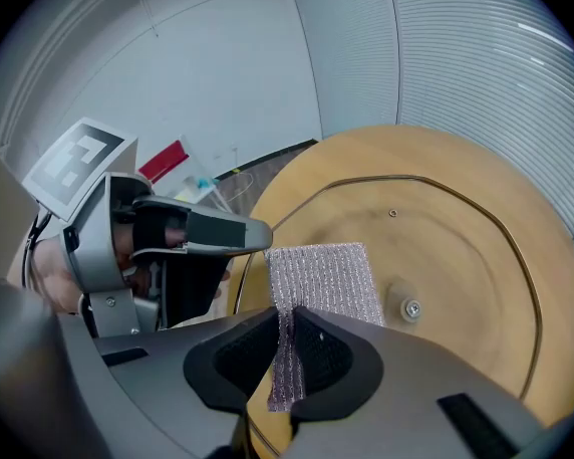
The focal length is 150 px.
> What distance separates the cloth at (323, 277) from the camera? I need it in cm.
About 11.2 cm from the camera.
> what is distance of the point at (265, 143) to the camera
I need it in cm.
Its depth is about 181.1 cm.
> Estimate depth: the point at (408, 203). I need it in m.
It's 0.209 m away.
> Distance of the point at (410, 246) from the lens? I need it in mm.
That's 166 mm.
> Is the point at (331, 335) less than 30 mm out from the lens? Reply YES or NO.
NO.
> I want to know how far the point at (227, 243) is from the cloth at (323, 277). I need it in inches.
roughly 3.0 in
